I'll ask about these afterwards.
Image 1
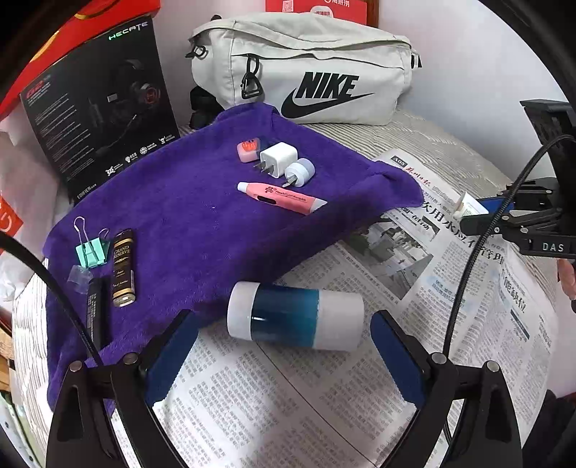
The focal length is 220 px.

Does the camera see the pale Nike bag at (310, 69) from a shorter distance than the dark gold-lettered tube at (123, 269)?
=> nope
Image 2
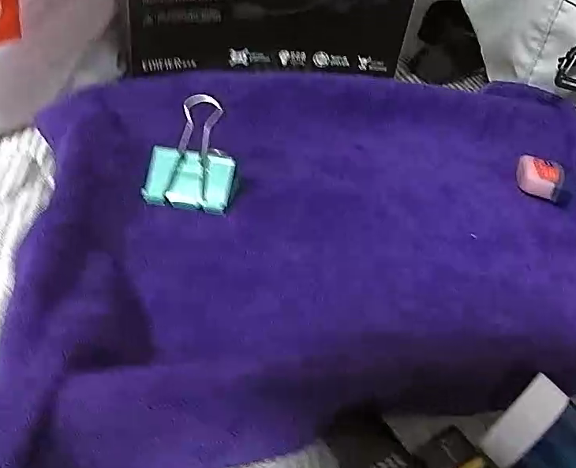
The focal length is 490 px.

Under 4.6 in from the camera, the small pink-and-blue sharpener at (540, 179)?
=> nope
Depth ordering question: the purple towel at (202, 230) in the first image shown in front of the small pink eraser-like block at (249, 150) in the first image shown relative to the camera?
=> yep
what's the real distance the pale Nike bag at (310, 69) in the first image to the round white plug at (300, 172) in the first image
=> ~6.9 in
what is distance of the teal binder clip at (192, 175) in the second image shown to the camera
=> Around 9.1 in.
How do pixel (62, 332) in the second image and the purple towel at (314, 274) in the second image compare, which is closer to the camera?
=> Pixel (62, 332) in the second image is the nearer one.
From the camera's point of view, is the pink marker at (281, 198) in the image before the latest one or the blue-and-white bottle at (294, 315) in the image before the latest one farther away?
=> My answer is the pink marker.
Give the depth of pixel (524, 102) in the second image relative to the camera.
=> It's 12.6 in away.
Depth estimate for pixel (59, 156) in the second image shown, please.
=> The depth is 8.5 in.
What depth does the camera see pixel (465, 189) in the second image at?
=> I'd say 10.8 in.
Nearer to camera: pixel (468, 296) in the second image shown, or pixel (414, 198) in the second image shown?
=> Pixel (468, 296) in the second image shown is nearer.
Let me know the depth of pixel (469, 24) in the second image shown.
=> Maybe 16.6 in.
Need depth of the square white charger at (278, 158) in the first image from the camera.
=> Somewhere near 7.9 in.
